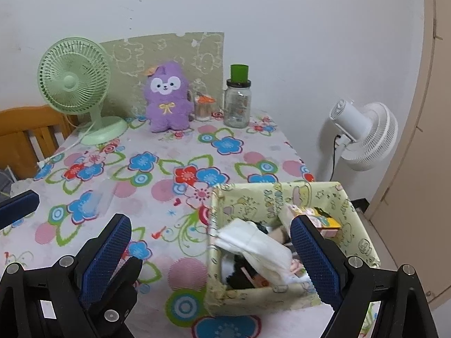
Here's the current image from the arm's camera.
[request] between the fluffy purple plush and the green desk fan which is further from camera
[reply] The fluffy purple plush.
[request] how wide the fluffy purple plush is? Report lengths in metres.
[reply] ~0.128 metres.
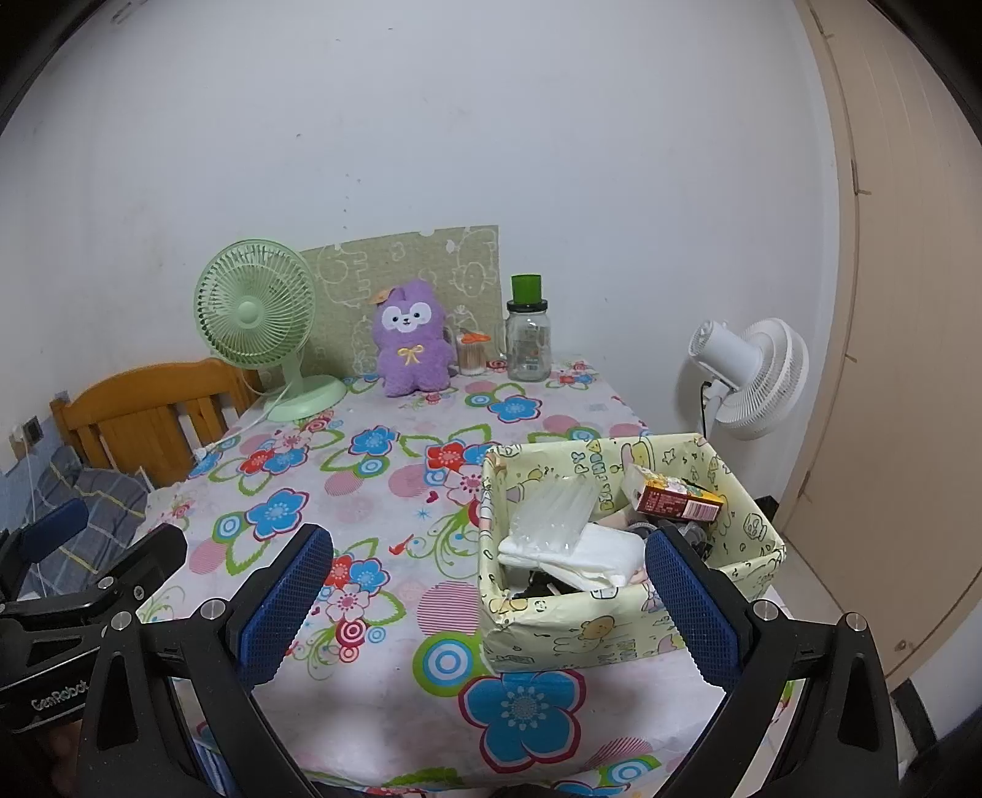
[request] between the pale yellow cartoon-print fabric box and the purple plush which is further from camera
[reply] The purple plush.
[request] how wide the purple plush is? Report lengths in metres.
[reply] ~0.124 metres.
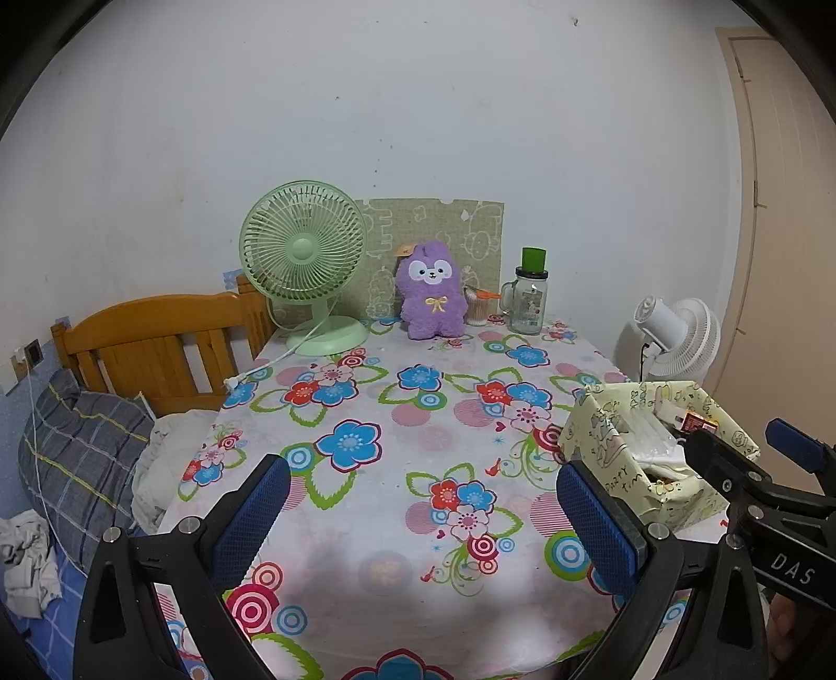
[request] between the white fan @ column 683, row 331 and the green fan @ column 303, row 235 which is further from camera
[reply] The white fan.
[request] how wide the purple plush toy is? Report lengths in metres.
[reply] ~0.124 metres.
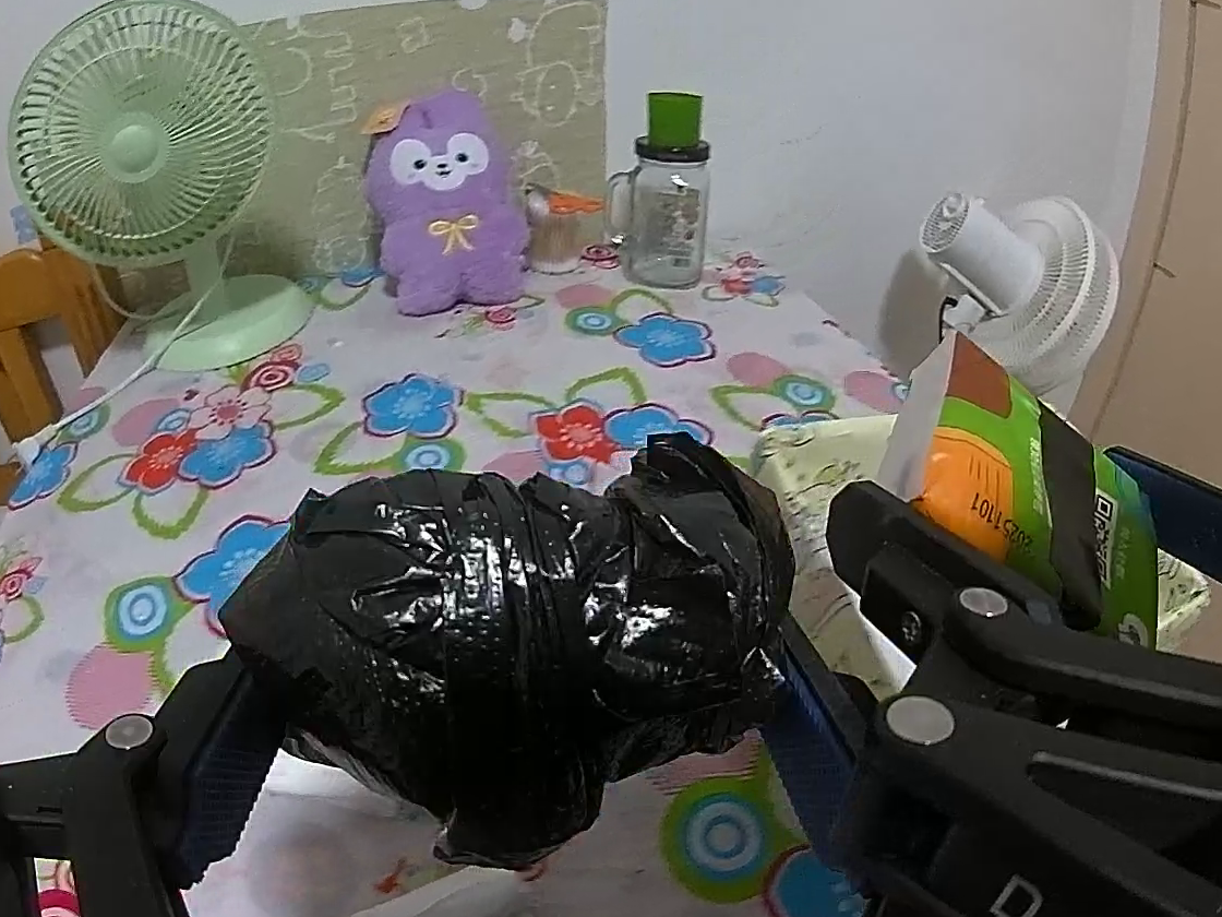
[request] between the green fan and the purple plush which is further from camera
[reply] The purple plush.
